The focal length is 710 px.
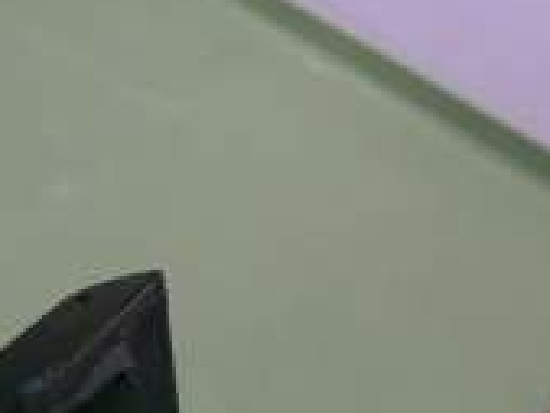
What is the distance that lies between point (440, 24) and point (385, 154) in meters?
0.078

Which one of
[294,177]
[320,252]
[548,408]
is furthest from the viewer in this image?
[294,177]

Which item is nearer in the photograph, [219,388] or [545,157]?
[219,388]

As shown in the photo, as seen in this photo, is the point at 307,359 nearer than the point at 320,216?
Yes

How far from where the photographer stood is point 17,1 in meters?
0.323

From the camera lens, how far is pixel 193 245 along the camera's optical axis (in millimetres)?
231

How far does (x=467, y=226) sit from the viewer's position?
22.0cm

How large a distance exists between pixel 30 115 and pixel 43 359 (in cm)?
21.9

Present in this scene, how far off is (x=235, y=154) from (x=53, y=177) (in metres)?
0.061

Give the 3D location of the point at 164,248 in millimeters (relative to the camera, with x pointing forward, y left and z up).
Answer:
(232, 33, -14)

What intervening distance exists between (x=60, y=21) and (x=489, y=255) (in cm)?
20.0

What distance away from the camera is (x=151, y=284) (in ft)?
0.295

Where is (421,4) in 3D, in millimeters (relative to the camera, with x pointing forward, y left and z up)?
(297, -62, 85)

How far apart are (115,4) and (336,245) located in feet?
0.505

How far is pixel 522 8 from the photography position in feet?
0.947

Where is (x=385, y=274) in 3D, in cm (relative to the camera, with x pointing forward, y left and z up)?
(21.4, -3.4, -2.1)

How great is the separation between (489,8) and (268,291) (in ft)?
0.523

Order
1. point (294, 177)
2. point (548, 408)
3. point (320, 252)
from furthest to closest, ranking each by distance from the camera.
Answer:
point (294, 177)
point (320, 252)
point (548, 408)

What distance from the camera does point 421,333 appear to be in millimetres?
199

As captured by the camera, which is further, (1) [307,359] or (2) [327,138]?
(2) [327,138]

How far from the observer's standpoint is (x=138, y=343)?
85 millimetres

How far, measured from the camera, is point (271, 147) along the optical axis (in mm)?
252

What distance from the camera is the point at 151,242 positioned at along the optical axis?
23.5 cm
